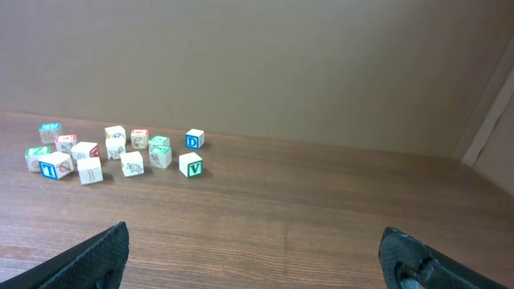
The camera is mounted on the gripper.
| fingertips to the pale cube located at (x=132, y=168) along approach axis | 30cm |
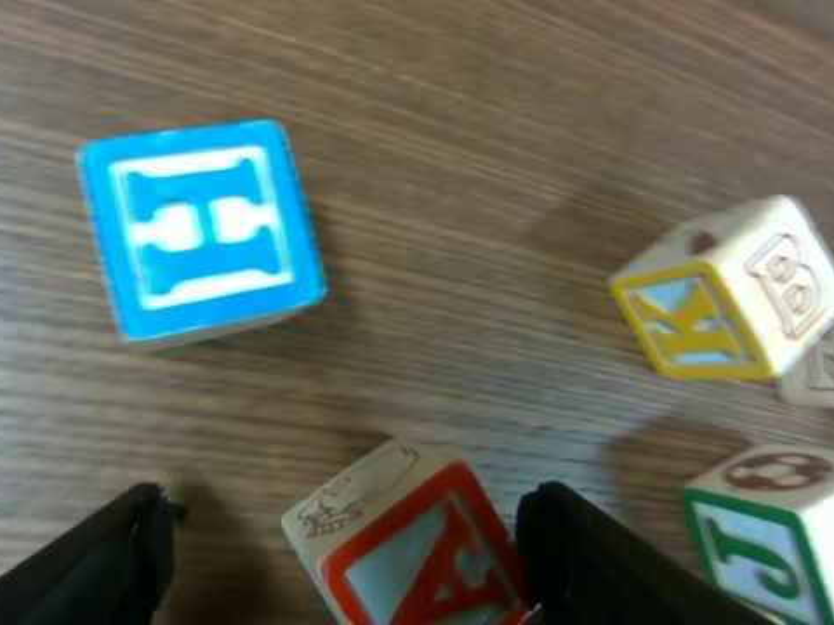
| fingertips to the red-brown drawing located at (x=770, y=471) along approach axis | 3cm |
